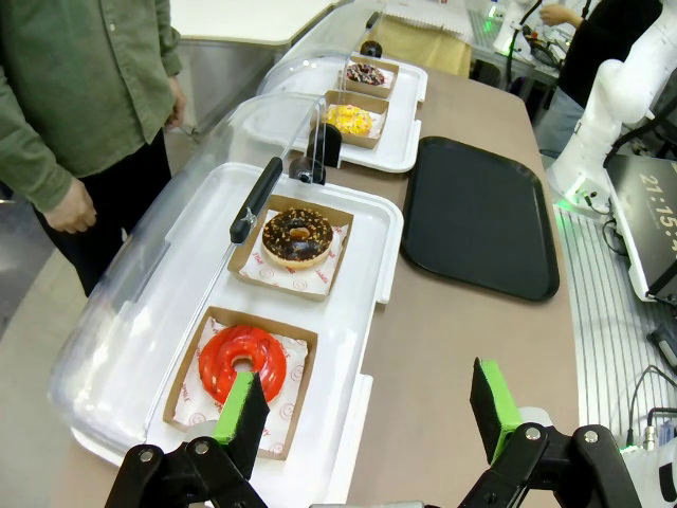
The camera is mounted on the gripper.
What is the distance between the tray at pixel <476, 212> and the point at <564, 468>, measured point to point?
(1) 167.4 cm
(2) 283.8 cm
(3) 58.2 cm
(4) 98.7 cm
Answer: (3) 58.2 cm
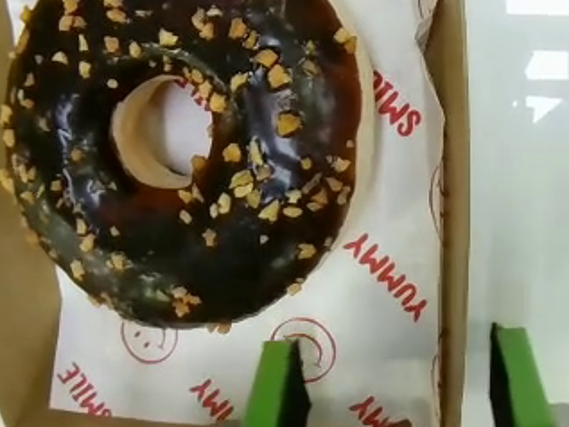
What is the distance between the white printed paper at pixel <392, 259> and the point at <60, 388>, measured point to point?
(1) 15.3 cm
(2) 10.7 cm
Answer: (2) 10.7 cm
